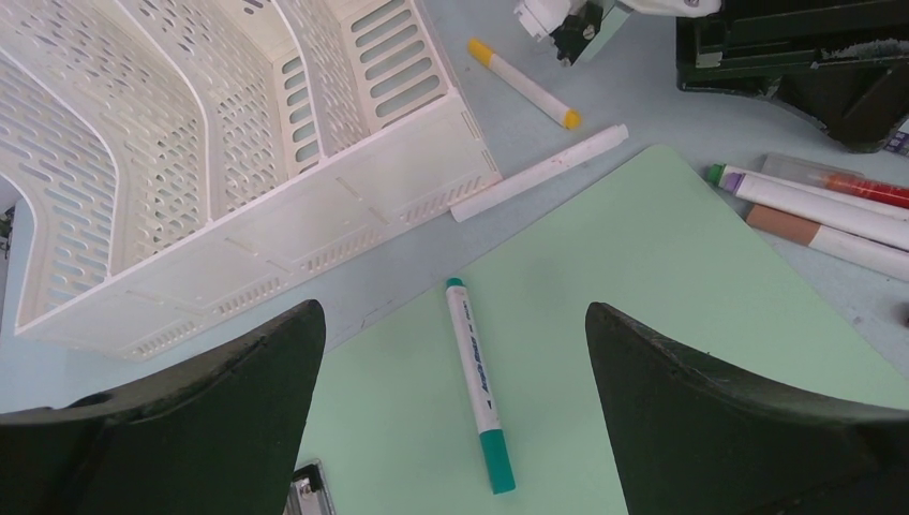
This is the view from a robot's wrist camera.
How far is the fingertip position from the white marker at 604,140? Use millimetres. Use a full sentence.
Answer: The white marker at 604,140 sits 190 millimeters from the gripper's fingertips.
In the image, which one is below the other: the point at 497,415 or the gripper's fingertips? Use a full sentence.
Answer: In the image, the point at 497,415 is below the gripper's fingertips.
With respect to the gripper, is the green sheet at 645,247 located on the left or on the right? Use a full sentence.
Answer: The green sheet at 645,247 lies to the gripper's right.
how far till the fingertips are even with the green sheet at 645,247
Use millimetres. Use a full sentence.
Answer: To be level with the green sheet at 645,247, the gripper must still advance 90 millimeters.
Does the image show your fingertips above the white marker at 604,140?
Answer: No.
